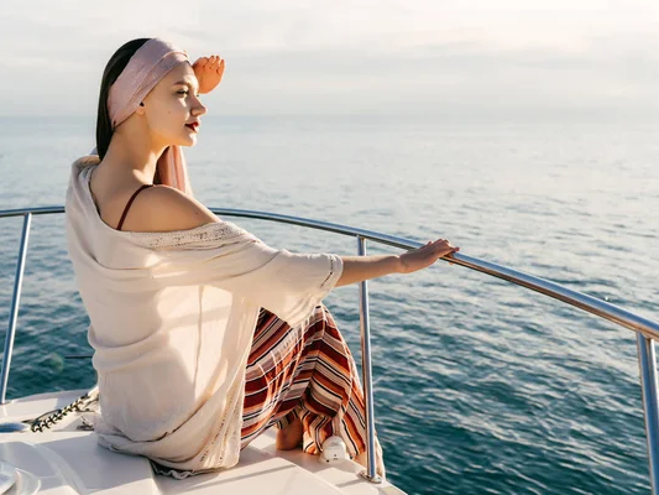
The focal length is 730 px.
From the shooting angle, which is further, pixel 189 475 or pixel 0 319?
pixel 0 319

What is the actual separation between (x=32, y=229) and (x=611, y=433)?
41.1 feet

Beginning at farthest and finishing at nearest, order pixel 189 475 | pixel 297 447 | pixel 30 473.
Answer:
1. pixel 297 447
2. pixel 189 475
3. pixel 30 473

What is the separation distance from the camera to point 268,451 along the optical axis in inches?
86.4

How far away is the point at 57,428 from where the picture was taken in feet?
7.14

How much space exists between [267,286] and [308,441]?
2.24ft

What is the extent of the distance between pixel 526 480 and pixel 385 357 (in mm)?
2687

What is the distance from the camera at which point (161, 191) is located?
5.40ft

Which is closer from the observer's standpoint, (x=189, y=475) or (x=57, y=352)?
(x=189, y=475)

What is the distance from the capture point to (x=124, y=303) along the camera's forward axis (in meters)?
1.69

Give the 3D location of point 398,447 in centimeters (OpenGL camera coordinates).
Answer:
(54, -156, -571)

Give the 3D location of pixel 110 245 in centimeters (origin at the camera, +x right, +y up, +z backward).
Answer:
(-50, 0, -166)

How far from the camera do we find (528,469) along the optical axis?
554 centimetres

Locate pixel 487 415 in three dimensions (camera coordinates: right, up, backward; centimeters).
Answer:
(141, -149, -652)

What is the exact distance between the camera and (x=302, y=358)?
2.07 metres

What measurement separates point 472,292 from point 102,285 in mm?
9033

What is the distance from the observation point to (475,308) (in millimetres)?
9609

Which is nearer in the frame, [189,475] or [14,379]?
[189,475]

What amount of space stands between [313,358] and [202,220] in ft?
2.03

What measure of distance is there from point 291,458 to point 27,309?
8262mm

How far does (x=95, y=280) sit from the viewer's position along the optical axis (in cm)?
170

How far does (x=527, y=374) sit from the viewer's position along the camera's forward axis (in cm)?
758

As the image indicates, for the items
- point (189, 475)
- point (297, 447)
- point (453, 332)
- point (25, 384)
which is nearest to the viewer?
point (189, 475)
